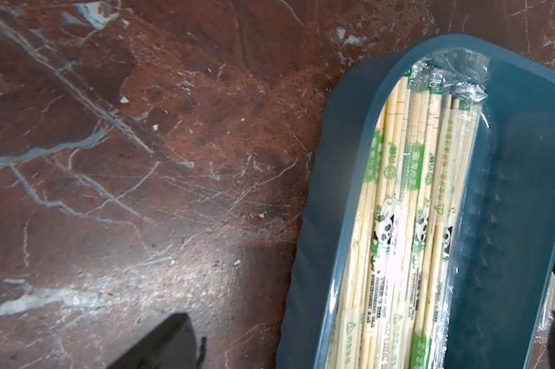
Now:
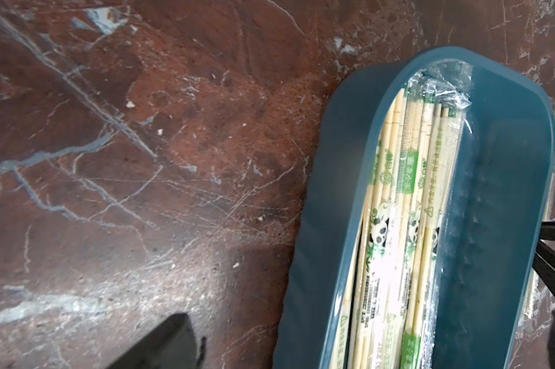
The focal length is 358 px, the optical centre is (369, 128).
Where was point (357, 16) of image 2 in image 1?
[361, 5]
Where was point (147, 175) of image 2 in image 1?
[143, 171]
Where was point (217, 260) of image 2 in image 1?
[217, 257]
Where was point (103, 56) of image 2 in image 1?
[95, 51]
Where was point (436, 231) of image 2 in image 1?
[448, 230]
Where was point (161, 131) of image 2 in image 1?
[156, 126]
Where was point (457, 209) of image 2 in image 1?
[473, 207]
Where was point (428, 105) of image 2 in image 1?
[435, 96]
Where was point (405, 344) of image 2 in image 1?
[415, 346]
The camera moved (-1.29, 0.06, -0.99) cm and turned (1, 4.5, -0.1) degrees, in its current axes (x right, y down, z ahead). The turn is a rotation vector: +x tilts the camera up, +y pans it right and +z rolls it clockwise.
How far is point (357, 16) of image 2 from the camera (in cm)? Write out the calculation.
Same point in image 1: (361, 5)
Lens distortion: small, but non-square pixels can throw off triangulation
Estimated depth ≈ 21.1 cm
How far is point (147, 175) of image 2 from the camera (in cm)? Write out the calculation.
Same point in image 1: (143, 171)
Lens distortion: small
Corrected for the turn = (143, 171) rotated by (-1, -4.5, 0.1) degrees = (101, 179)
Parallax in x = 101 - 147 = -46 px
Pixels from centre = 101 - 369 = -268 px
Depth = (focal length · move right - pixels from centre · move ahead) / parallax = (358 · (-1.29) - (-268) · (-0.99)) / (-46) = (-461.82 - 265.32) / (-46) = -727.14 / (-46) = 15.8 cm
